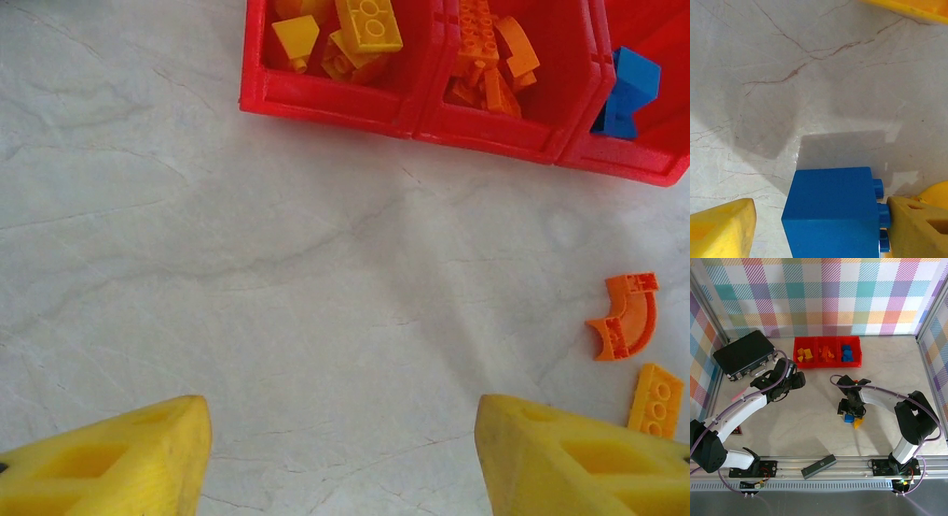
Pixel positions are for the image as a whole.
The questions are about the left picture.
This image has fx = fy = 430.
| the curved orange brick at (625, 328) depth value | 32.9 cm |
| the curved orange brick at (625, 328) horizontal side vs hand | right |
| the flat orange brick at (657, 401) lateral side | right |
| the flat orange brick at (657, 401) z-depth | 32.3 cm |
